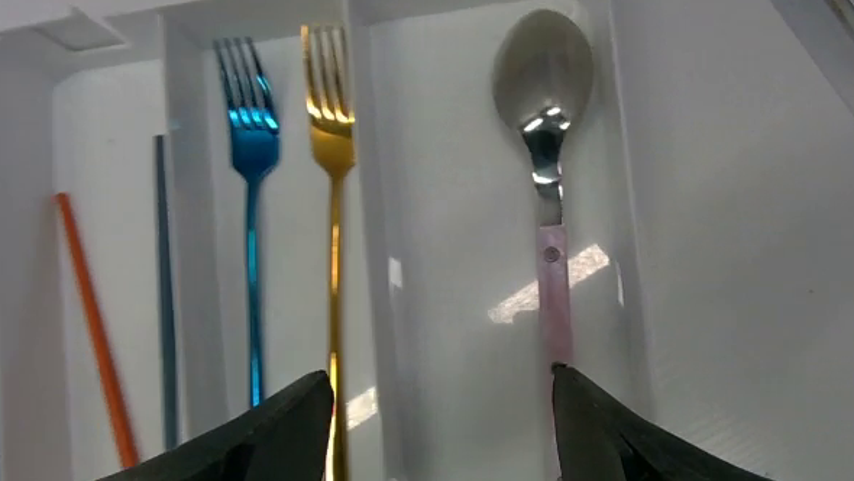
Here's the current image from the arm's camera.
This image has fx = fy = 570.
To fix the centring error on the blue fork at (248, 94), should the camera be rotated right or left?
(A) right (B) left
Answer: (B) left
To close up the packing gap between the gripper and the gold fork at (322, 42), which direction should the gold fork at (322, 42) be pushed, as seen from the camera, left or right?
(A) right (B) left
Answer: (A) right
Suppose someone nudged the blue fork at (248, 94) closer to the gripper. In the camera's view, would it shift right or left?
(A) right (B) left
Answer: (A) right
